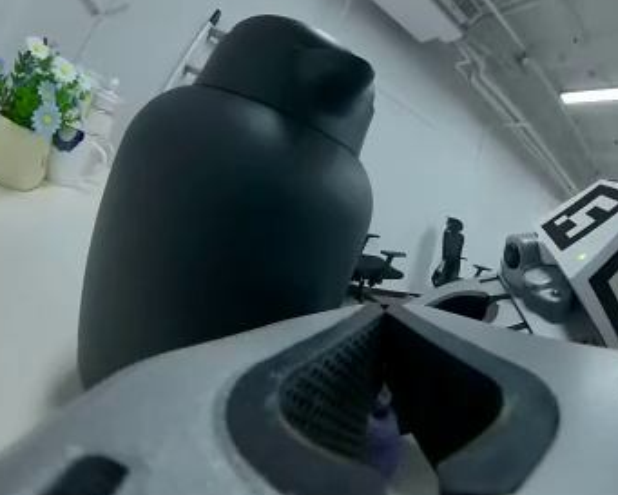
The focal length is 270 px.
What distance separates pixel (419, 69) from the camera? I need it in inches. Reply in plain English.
Pixel (419, 69) appears at a camera distance of 97.5 inches.

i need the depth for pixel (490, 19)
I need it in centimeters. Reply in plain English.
The range from the camera to pixel (490, 19) is 186.0 centimeters.

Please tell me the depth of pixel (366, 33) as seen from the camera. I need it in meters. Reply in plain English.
The camera is separated from pixel (366, 33) by 2.166 meters.

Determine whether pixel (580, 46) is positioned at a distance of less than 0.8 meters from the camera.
No.

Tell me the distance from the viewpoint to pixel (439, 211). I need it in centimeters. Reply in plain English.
Relative to the camera, pixel (439, 211) sits at a depth of 317.9 centimeters.

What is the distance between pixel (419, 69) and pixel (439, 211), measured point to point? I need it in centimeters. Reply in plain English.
The segment joining pixel (419, 69) and pixel (439, 211) has a length of 178.5 centimeters.

